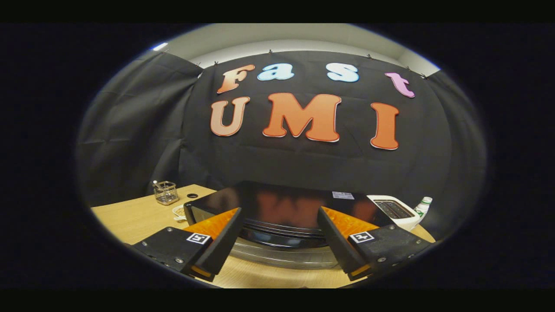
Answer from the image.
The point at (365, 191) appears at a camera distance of 677 millimeters.
